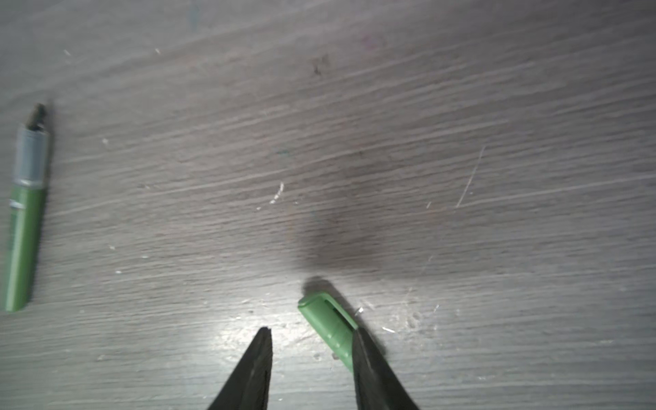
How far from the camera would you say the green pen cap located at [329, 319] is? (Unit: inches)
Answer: I'd estimate 4.6 inches.
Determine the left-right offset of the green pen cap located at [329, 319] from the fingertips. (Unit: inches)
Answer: Something like 0.2 inches right.
